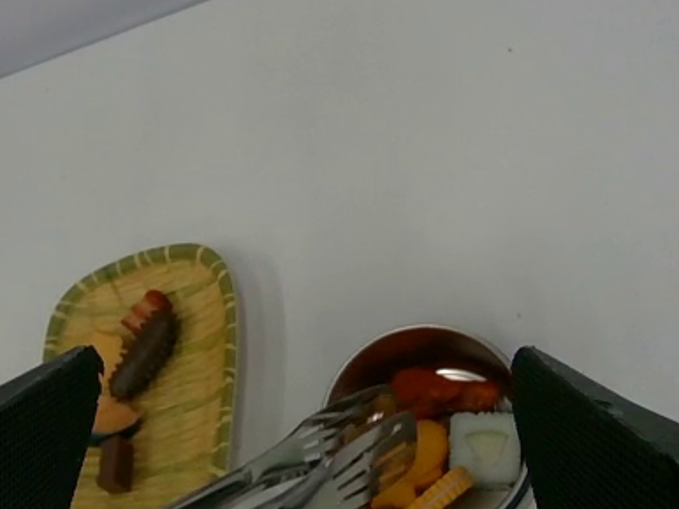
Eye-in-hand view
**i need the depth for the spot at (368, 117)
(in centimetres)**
roughly 56.0 cm

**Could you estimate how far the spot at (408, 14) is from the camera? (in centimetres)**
roughly 59.5 cm

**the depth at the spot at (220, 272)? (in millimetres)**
roughly 499 mm

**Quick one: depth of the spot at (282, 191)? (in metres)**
roughly 0.558 m

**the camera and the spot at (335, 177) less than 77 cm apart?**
yes

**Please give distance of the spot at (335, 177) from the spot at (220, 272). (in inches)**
roughly 4.7 in

